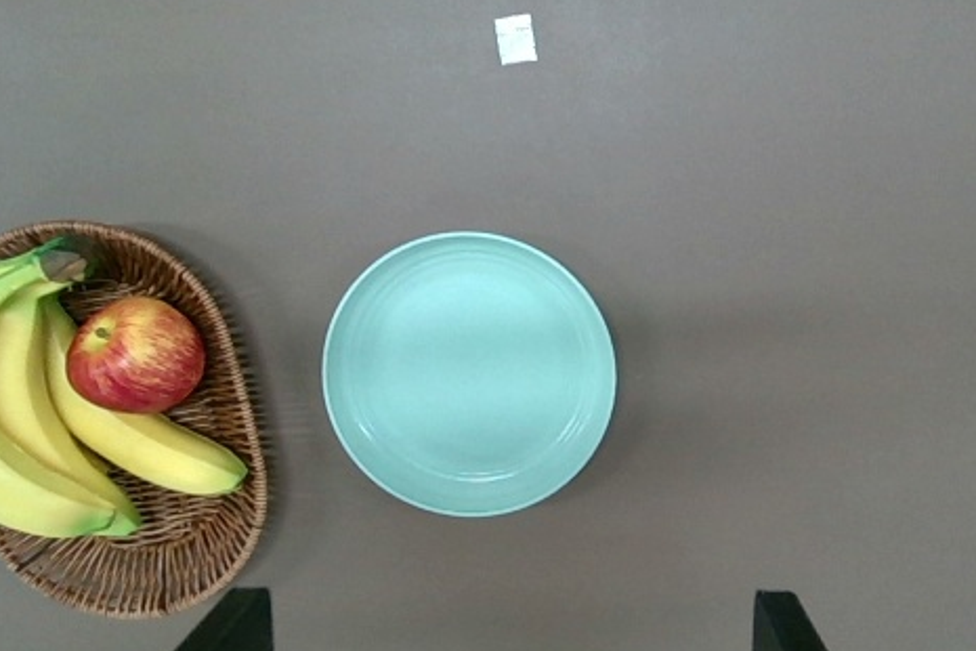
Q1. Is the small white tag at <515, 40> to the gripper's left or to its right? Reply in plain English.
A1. Relative to my fingers, the small white tag at <515, 40> is on my left.

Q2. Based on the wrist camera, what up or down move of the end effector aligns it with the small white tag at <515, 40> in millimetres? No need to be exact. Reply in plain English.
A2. In the end effector frame, the vertical misalignment between the approach axis and the small white tag at <515, 40> is 199mm up.

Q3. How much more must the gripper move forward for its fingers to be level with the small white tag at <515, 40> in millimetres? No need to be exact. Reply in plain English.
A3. The approach-axis offset between the TCP and the small white tag at <515, 40> is 387mm.

